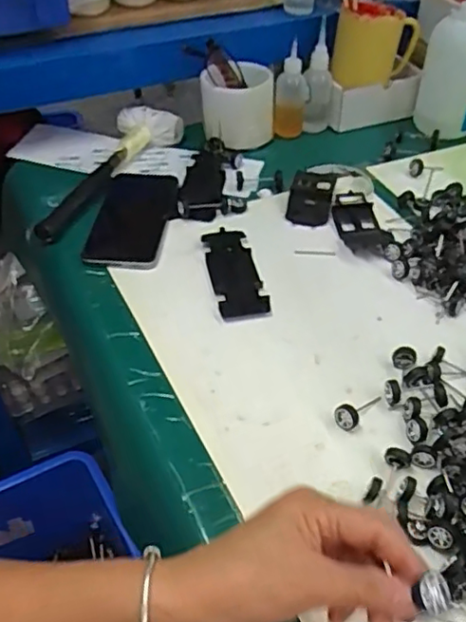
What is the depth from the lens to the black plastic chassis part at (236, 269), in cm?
59.3
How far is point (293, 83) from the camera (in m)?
0.739
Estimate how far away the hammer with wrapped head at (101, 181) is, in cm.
69.0
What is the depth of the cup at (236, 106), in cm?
74.6
